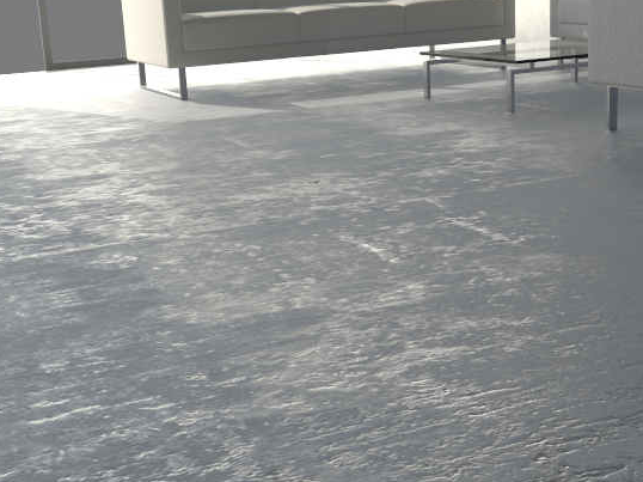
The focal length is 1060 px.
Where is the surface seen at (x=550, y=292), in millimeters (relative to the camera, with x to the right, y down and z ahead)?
(384, 86, 1780)

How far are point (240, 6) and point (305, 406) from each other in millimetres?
4443

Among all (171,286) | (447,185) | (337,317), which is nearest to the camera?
(337,317)

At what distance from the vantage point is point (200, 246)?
2.21 m

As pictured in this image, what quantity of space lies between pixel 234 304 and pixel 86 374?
36 cm

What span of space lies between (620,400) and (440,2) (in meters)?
4.25

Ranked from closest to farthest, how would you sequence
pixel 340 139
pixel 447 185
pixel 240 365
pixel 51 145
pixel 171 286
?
pixel 240 365 → pixel 171 286 → pixel 447 185 → pixel 340 139 → pixel 51 145

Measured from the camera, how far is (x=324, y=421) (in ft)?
4.31

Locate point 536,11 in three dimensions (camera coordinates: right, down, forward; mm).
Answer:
(1401, -1499, 6962)

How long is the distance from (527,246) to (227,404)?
0.89m

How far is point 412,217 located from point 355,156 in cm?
85

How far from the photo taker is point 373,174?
2897mm

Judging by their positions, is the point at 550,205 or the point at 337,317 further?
the point at 550,205

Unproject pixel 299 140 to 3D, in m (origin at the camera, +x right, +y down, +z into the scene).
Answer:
(-0.07, -0.34, 3.55)

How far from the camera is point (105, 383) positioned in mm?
1479

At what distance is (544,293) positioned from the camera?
1.78 meters

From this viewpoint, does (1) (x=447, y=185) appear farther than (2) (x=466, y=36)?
No

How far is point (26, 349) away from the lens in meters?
1.64

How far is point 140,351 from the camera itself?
5.26 feet

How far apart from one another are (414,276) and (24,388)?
741 mm

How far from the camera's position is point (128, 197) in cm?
276

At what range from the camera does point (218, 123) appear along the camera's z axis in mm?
4073

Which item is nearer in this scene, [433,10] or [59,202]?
[59,202]
